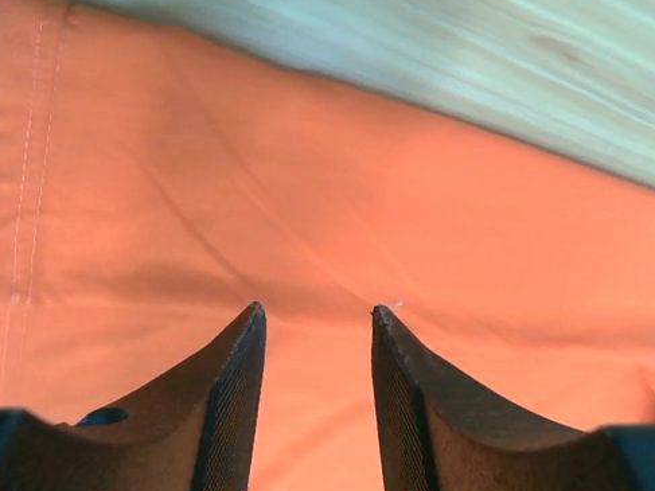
depth to the point at (441,82)	21.4 cm
depth to the point at (90,141)	18.3 cm
depth to the point at (304,252)	23.4 cm
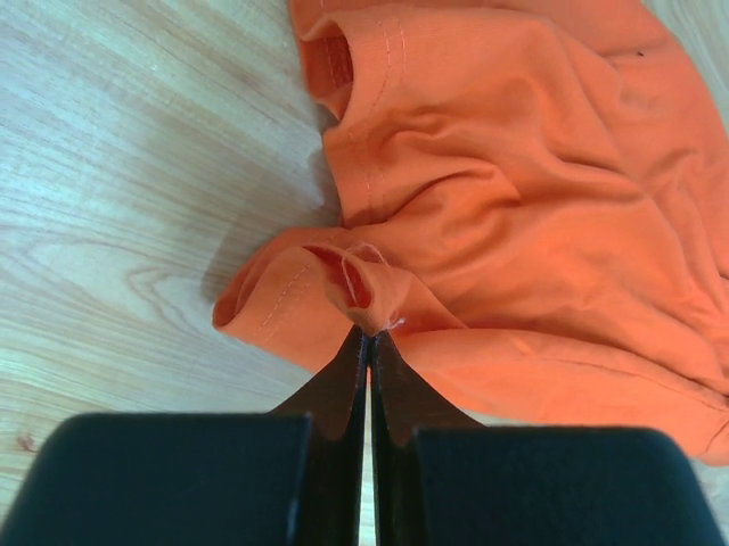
depth to the point at (199,77)	14.6 cm
depth to the point at (436,329)	22.1 cm
depth to the point at (444,64)	14.6 cm
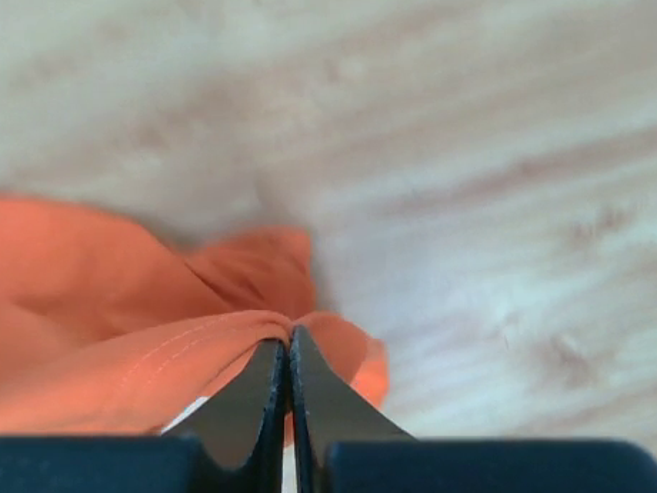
depth to the point at (542,232)	41.6 cm
depth to the point at (243,185)	41.9 cm
depth to the point at (439,220)	41.7 cm
